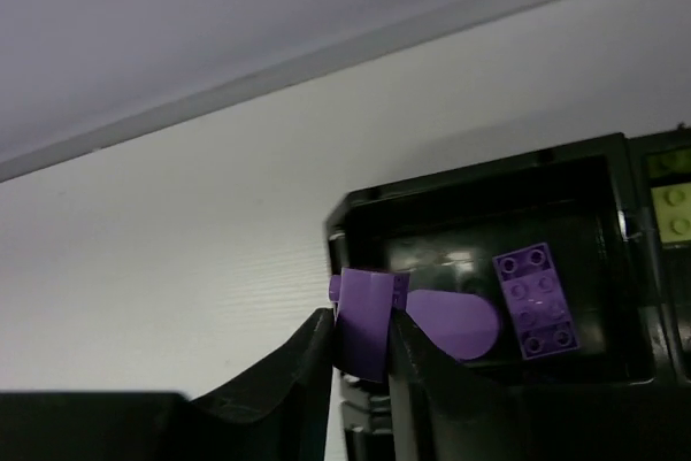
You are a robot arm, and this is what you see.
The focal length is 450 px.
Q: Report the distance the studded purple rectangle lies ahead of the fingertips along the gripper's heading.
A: 69 mm
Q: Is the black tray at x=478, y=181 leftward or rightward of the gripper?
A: right
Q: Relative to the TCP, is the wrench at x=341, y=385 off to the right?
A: not visible
